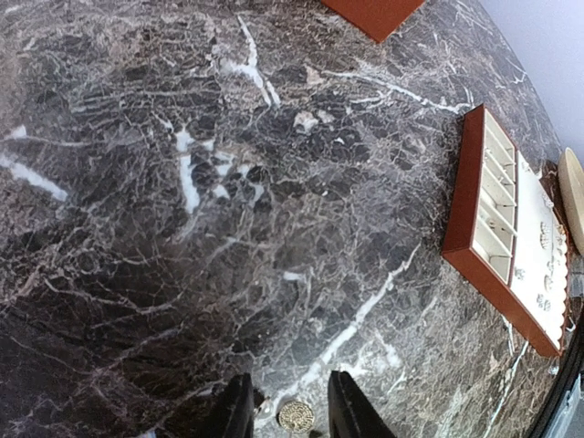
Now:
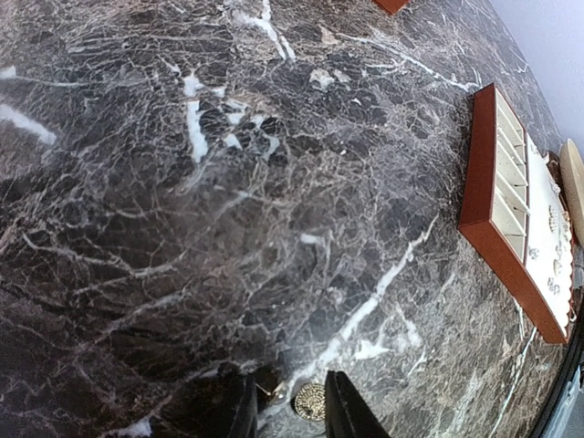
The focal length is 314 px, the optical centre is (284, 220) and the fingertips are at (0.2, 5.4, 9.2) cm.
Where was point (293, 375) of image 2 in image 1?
[277, 394]
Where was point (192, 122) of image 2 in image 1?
[184, 176]
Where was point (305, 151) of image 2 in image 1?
[288, 195]
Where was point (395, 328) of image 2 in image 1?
[374, 351]
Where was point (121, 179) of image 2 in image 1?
[126, 231]
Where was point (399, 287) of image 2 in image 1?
[378, 315]
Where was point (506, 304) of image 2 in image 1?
[494, 322]
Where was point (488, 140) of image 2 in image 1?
[474, 165]
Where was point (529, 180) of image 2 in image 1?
[518, 199]
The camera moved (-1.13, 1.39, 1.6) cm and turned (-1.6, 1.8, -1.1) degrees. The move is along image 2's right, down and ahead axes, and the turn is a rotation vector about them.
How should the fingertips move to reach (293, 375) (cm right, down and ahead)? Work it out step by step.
Match in image 1: (277, 394)
Lens distortion: significant, but it mostly cancels in the depth
With the camera's turn undone = (277, 394) rotated by (1.6, -1.8, 1.1) degrees = (264, 383)
Parallax in x = 264 - 293 = -29 px
Pixels from centre = 264 - 284 = -20 px
Depth = (focal length * move right - pixels from centre * move ahead) / parallax = (314 * (-1.13) - (-20) * 1.6) / (-29) = (-354.82 - (-32)) / (-29) = -322.82 / (-29) = 11.1 cm
Right of the camera ~ 0.3 cm
Down from the camera ~ 6.0 cm
From the fingertips = (right, down, depth) - fingertips = (0.3, 6.0, 11.1) - (0.2, 5.4, 9.2) = (0.1, 0.6, 1.9) cm
Between the fingers? maybe
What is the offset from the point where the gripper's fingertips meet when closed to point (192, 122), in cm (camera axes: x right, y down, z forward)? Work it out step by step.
Match in image 1: (184, 176)
Lens distortion: too large to triangulate
Depth ~ 11.1 cm
Right of the camera ~ -3.5 cm
Down from the camera ~ -3.7 cm
From the fingertips = (right, down, depth) - fingertips = (-3.5, -3.7, 11.1) - (0.2, 5.4, 9.2) = (-3.7, -9.1, 1.9) cm
Between the fingers? no
